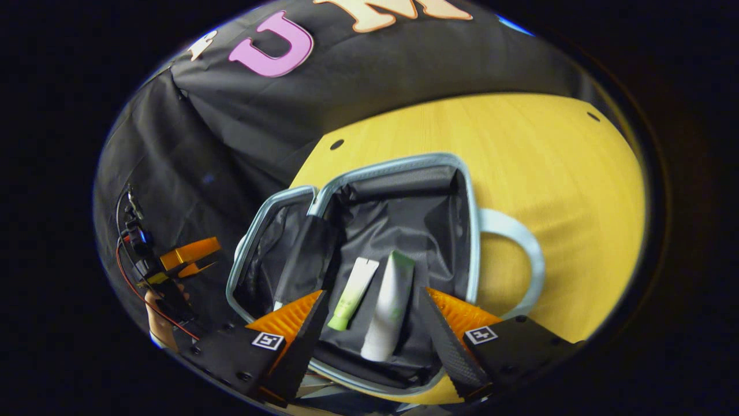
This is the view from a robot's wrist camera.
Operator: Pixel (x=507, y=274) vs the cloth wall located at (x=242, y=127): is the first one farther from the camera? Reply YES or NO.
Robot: NO.
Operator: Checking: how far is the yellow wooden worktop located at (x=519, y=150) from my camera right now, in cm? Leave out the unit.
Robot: 23.2
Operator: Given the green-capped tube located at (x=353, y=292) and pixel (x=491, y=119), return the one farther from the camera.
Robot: pixel (x=491, y=119)
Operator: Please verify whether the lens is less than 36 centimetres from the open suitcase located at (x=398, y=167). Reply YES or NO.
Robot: YES.
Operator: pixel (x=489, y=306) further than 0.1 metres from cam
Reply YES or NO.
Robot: YES.
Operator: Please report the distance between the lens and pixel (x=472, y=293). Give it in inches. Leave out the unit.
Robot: 5.0
